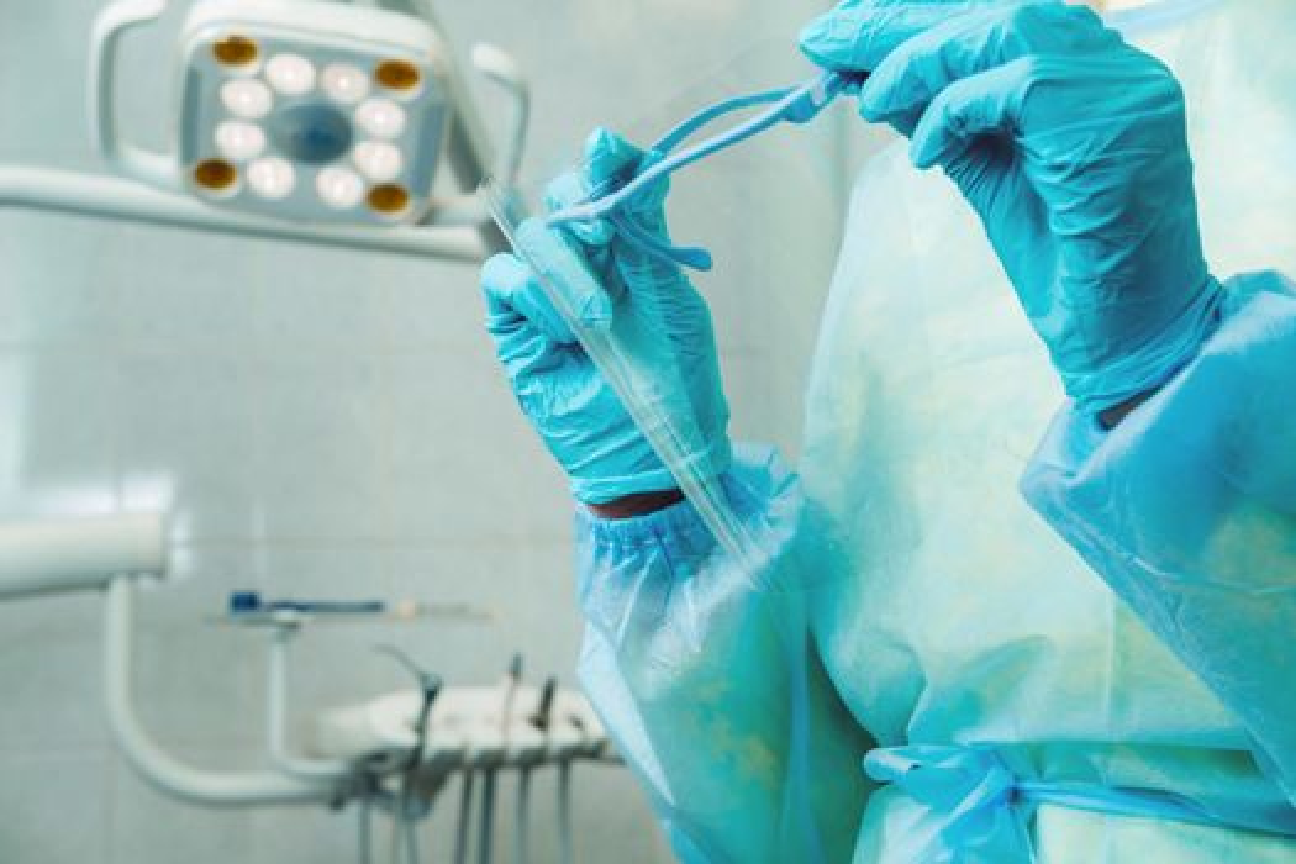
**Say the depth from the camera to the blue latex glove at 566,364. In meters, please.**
1.057m.

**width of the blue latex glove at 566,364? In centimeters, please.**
Around 10.0cm, I'd say.

